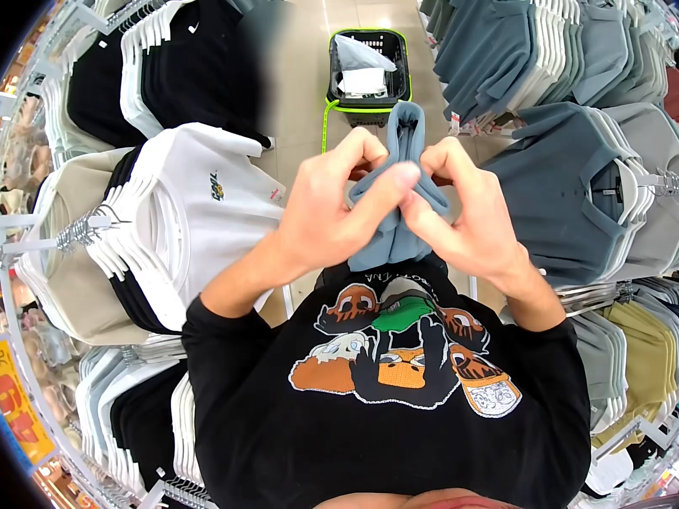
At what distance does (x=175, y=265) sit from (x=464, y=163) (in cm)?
50.7

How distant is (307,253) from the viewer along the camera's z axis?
0.665 ft

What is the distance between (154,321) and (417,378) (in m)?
0.537

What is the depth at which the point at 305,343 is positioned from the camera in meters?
0.329

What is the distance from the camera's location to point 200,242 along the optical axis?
0.500 metres

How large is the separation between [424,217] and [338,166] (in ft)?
0.223

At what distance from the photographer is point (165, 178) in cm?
40.3

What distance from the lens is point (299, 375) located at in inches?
10.75

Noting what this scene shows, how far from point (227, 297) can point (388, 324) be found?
20.0 centimetres

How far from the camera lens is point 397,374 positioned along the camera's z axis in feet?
0.763

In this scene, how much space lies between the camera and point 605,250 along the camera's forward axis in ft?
1.142

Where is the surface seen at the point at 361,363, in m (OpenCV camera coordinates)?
(0.022, 0.117, 0.264)

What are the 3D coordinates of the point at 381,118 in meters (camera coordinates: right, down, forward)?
(0.195, -0.679, 1.164)

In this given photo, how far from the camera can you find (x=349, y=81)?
43.20 inches

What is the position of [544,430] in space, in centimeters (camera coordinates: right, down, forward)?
(18.7, 16.8, 14.4)

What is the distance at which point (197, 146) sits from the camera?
1.590 feet

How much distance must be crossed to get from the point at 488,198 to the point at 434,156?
0.159 feet
